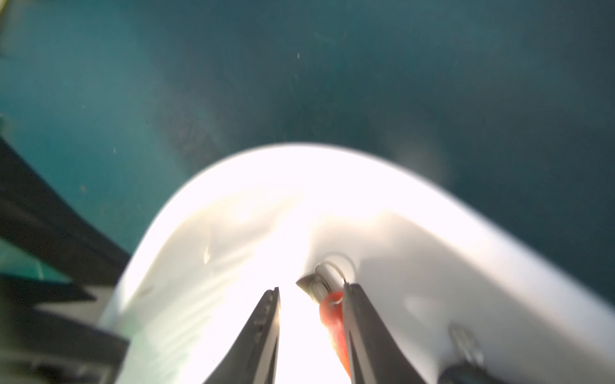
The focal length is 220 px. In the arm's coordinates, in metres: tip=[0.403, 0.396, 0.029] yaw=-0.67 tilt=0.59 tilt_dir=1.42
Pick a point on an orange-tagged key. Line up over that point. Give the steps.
Orange-tagged key: at (332, 319)
Where the gripper would land: (321, 304)
Error right in the image ≈ 0.006 m
Error up in the image ≈ -0.006 m
Image right, in the arm's axes = (cos(yaw), sin(yaw)) = (cos(-0.67), sin(-0.67)) = (0.784, -0.621)
Image up, in the arm's axes = (-sin(yaw), cos(yaw)) = (0.621, 0.784)
Move = error right × image right + error up × image up = 0.006 × (0.784, -0.621) + (-0.006) × (0.621, 0.784) = (0.001, -0.008) m
Goal = tip + move = (0.403, 0.396) + (0.001, -0.008) = (0.404, 0.388) m
Distance to move = √(0.001² + (-0.008)²) = 0.008 m
Lined up before the move (within 0.02 m)? 0.008 < 0.02, so yes
